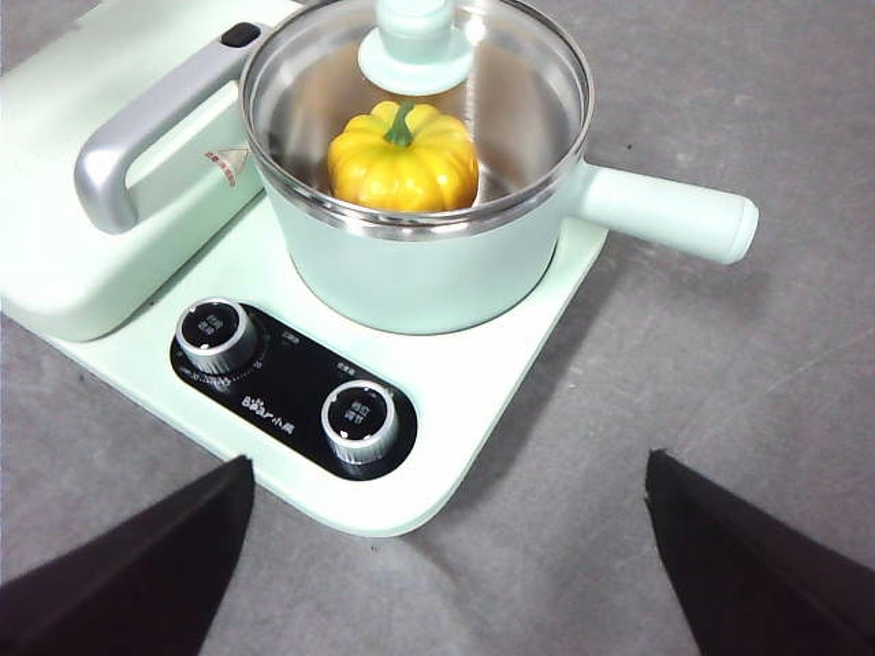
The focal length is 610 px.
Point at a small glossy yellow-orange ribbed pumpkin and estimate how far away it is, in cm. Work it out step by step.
Pixel: (404, 156)
Edges: (328, 151), (478, 162)
Span in pixels = √((478 − 328)² + (162 − 151)²) = 150 px
Actual span ≈ 7.9 cm
Depth = focal length × actual span / span in pixels = 610 × 7.9 / 150 = 32.1 cm
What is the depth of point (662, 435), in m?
0.35
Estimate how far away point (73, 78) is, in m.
0.36
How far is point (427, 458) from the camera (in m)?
0.28
